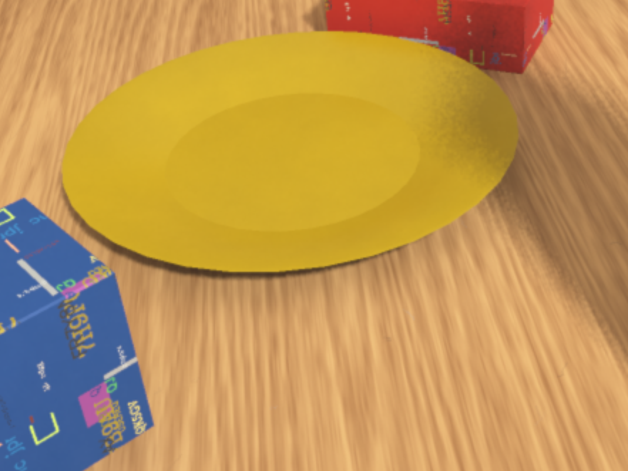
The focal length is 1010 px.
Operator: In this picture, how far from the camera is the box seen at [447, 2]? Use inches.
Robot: 23.0 inches
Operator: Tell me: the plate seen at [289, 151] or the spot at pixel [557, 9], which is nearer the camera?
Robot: the plate seen at [289, 151]
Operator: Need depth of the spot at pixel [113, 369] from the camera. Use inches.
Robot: 14.3 inches
